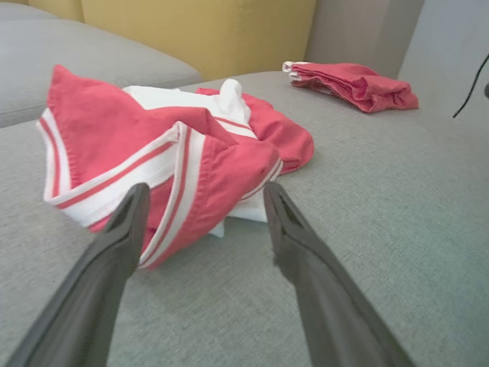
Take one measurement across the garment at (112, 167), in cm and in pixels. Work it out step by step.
Physical span ≈ 12.3 cm
Edges: (46, 147), (234, 206)
Span in pixels = √((234 − 46)² + (206 − 147)²) = 197 px
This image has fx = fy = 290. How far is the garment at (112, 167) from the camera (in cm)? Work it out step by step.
Distance from the camera = focal length × physical span ÷ span in pixels = 290 × 12.3 ÷ 197 = 18.1 cm
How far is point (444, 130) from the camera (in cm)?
38.8
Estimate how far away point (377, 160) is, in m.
0.299
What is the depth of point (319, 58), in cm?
85.8
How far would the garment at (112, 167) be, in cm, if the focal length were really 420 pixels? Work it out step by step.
Distance from the camera = focal length × physical span ÷ span in pixels = 420 × 12.3 ÷ 197 = 26.2 cm
